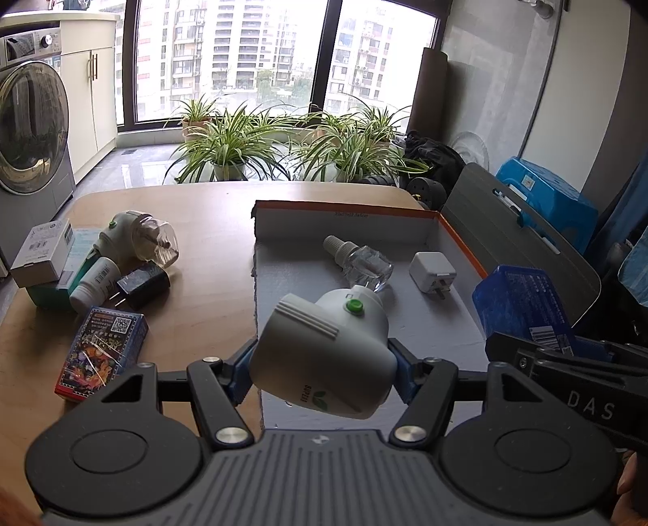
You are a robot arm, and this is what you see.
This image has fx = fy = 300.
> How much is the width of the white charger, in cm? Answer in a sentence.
I'd say 5.0 cm.
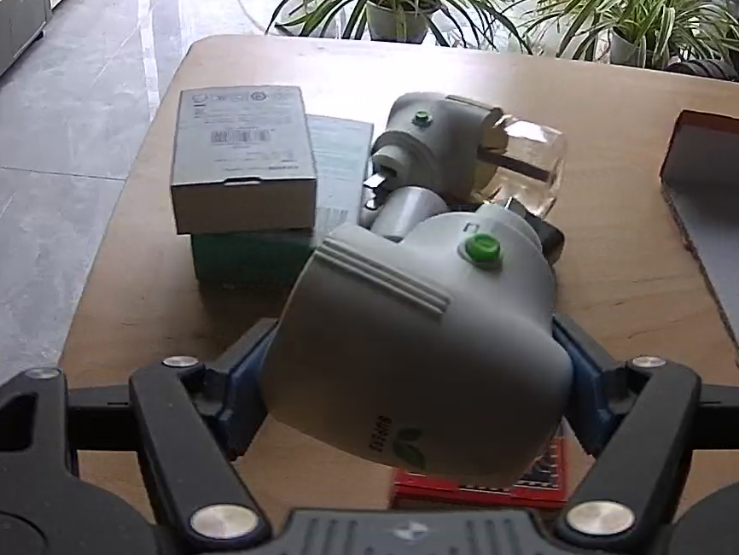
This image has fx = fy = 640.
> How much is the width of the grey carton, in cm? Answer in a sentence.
I'd say 5.7 cm.
